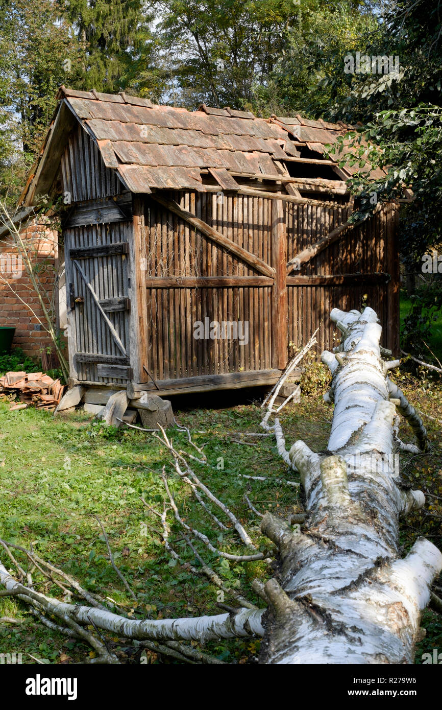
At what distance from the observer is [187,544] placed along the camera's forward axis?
4965mm

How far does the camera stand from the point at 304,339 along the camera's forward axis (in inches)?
421

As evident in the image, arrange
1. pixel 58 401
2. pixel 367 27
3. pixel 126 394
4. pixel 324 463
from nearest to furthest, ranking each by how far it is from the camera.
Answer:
pixel 324 463 → pixel 126 394 → pixel 58 401 → pixel 367 27

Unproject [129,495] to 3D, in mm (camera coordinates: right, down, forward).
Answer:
(-948, 1450, 6164)

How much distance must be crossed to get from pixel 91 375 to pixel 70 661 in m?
6.80

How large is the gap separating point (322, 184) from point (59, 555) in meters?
7.91

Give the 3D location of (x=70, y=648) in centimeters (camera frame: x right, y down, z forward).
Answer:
(-92, 179, 364)

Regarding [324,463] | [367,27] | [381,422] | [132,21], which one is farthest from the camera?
[132,21]

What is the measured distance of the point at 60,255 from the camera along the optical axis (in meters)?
12.2

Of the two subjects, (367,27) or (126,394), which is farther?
(367,27)

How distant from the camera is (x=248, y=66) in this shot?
2828 cm

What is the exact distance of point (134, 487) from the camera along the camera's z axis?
637 centimetres

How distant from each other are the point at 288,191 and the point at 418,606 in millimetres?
8686

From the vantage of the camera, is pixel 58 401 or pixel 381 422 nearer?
pixel 381 422

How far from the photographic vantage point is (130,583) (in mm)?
4418

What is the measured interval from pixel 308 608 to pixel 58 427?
24.8ft

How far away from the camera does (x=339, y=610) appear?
6.68 feet

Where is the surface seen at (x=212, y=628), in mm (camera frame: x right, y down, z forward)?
(-41, 1240, 2707)

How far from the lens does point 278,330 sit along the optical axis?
401 inches

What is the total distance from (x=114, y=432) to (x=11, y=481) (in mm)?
2042

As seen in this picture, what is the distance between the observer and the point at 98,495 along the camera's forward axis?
20.2ft

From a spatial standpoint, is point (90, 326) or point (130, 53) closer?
point (90, 326)
